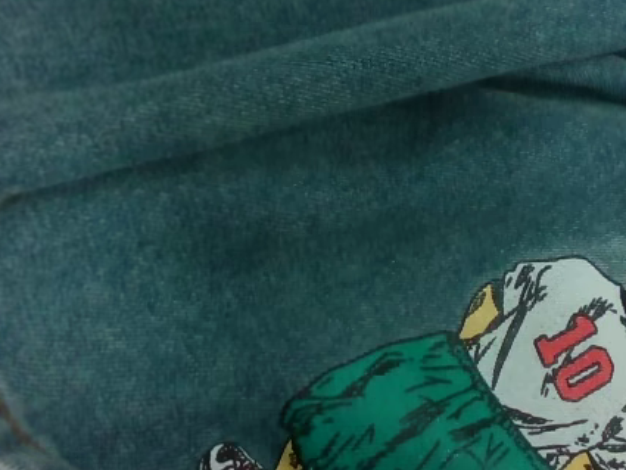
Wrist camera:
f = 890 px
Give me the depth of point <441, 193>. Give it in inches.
9.0
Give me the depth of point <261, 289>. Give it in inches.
8.1
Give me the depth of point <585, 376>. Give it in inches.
9.4
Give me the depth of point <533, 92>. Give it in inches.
9.7
